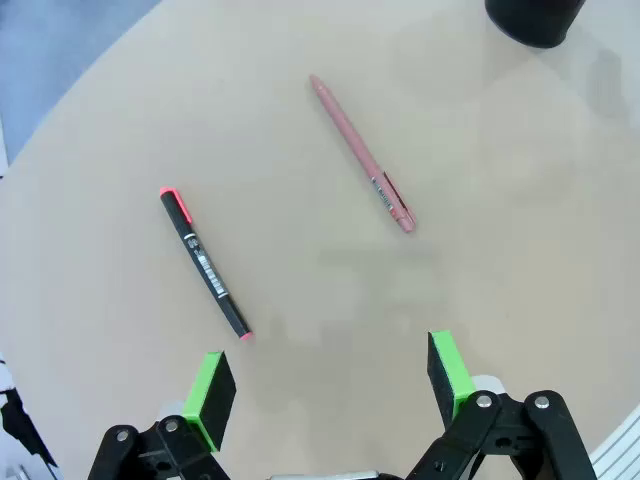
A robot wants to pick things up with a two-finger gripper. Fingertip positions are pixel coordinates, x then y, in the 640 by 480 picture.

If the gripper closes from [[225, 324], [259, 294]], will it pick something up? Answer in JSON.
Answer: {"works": false, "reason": "off_balance"}

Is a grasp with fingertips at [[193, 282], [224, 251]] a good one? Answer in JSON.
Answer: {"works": true}

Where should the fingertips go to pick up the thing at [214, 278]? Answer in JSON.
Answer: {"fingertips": [[189, 273], [220, 249]]}

